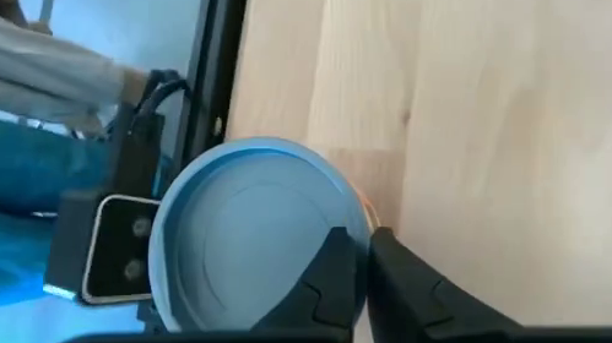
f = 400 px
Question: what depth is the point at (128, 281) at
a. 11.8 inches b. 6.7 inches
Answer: b

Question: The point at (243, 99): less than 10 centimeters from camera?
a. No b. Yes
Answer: a

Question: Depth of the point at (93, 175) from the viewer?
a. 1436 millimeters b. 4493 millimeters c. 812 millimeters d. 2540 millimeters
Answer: c

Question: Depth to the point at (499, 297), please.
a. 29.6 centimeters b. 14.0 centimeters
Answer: b

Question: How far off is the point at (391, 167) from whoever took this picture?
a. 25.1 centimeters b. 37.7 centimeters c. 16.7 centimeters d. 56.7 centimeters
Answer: c

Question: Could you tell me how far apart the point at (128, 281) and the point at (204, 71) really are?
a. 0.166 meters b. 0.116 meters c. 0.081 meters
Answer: b

